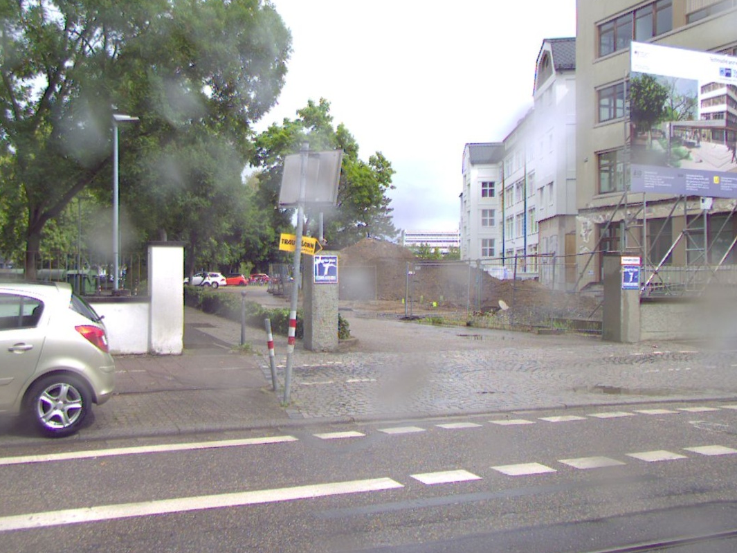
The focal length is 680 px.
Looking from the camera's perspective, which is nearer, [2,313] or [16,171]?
[2,313]

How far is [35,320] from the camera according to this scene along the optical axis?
243 inches

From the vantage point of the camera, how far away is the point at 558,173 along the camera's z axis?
5690cm

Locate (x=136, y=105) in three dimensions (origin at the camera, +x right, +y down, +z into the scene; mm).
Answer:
(-5693, -4035, 16008)

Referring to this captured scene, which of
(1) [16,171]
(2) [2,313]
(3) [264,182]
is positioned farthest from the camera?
(3) [264,182]

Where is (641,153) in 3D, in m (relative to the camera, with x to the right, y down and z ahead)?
(6.44, -2.85, 17.66)

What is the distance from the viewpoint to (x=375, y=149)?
42950mm

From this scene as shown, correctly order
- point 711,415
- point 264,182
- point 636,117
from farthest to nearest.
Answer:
point 264,182 > point 636,117 > point 711,415

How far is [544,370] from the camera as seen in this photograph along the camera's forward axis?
11832 mm

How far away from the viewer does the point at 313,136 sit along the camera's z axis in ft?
133

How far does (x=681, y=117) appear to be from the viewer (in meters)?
18.3

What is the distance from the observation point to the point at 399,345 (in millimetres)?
13859

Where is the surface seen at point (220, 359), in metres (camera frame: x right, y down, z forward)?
(-2.44, 1.32, 10.98)

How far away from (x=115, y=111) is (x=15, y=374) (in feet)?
36.8

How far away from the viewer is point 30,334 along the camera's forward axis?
612 centimetres

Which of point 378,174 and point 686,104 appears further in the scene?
point 378,174

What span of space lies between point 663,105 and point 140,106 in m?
12.8

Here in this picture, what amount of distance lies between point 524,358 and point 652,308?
5.66 m

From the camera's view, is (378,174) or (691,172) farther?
(378,174)

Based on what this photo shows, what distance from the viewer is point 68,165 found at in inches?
784

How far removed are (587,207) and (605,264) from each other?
2944cm

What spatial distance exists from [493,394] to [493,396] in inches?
4.2

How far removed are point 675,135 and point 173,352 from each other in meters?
13.5
